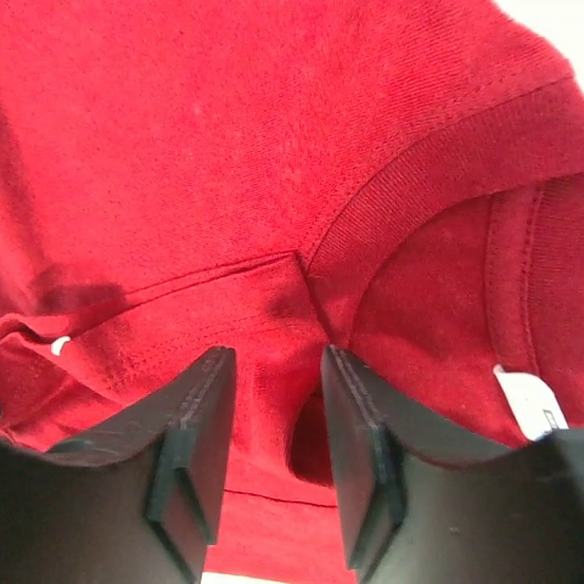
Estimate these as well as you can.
> Is the red cloth at [151, 181] beyond where the jaws end up after a 33 mm advance along their pointing direction? Answer yes or no.
Yes.
> How far apart sideways are the gripper tips and the small white neck label at [532, 400], and in what direction? Report lengths in mm. Leave out the unit. Count right as positive.
79
> Tell me which way, left or right, the TCP should go for the red cloth at [151, 181].
left
> For this image, determine the depth of the small white neck label at [532, 400]. Report lengths in mm. Leave out the unit.
143
